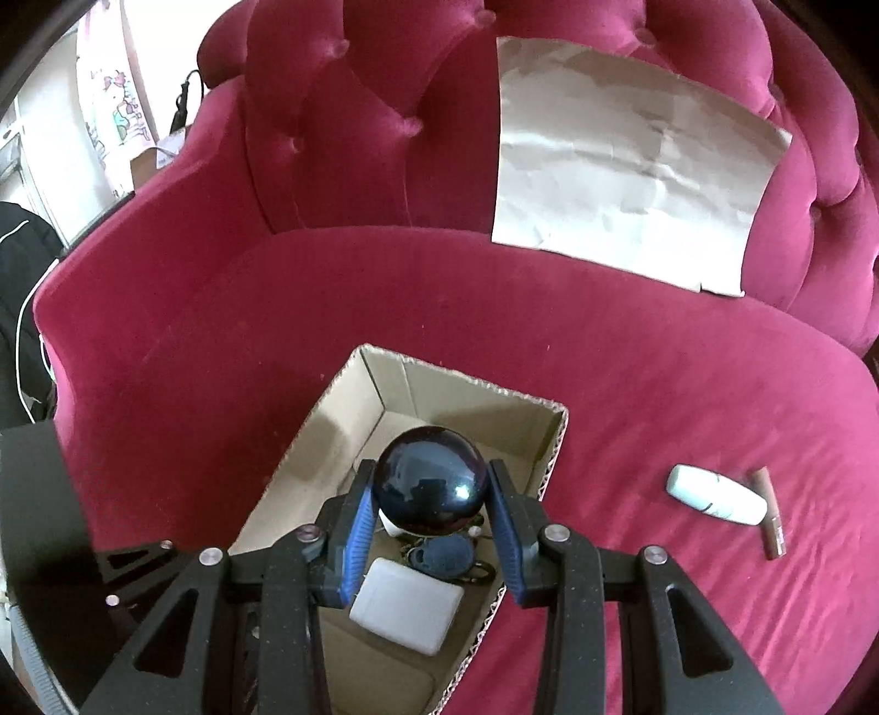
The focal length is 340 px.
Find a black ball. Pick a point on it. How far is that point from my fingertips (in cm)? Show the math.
Where the fingertips would meet: at (436, 474), depth: about 12.9 cm
Black ball: at (432, 477), depth: about 10.1 cm
Forward = object depth - fingertip depth = 10.1 - 12.9 = -2.8 cm
Right of the fingertips: about -0.2 cm
Down from the fingertips: about -0.7 cm
Straight-line distance = sqrt(forward^2 + right^2 + down^2) = sqrt((-2.8)^2 + (-0.2)^2 + (-0.7)^2) = 2.9 cm
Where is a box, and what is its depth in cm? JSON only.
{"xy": [383, 393], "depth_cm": 22.1}
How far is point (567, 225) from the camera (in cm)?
32.0
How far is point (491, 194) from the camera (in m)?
0.340
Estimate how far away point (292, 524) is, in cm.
16.8
